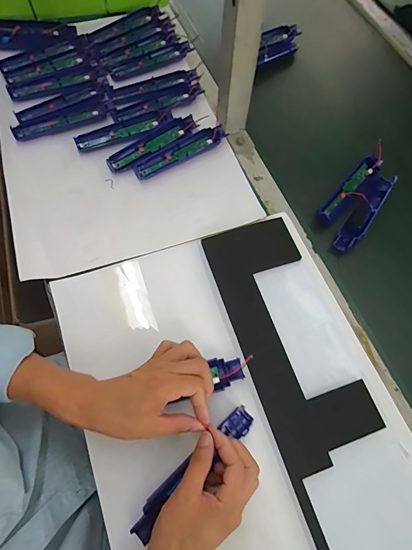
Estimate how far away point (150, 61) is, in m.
0.640
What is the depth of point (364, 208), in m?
0.541
